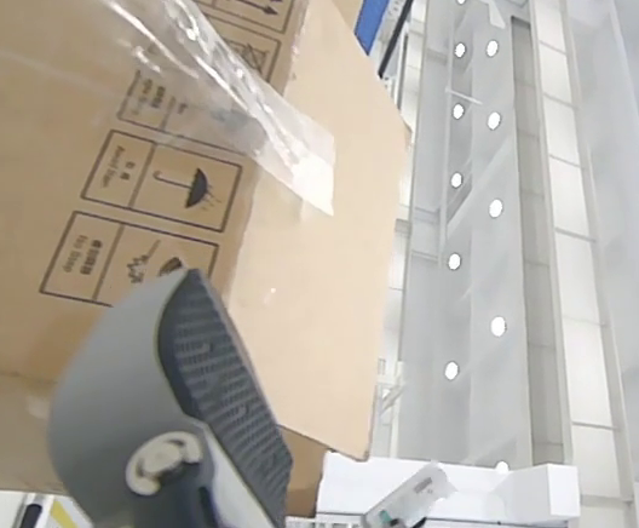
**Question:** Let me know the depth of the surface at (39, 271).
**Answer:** roughly 22.7 cm

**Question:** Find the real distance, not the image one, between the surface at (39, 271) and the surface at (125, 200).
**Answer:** roughly 3.9 cm

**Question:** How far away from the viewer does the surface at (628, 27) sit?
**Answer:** roughly 797.4 cm

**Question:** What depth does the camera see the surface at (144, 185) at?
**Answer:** roughly 24.9 cm

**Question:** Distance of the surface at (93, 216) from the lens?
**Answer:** roughly 24.1 cm

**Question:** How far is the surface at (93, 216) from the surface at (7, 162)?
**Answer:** roughly 3.5 cm

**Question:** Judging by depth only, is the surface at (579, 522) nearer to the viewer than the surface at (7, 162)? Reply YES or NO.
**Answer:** NO

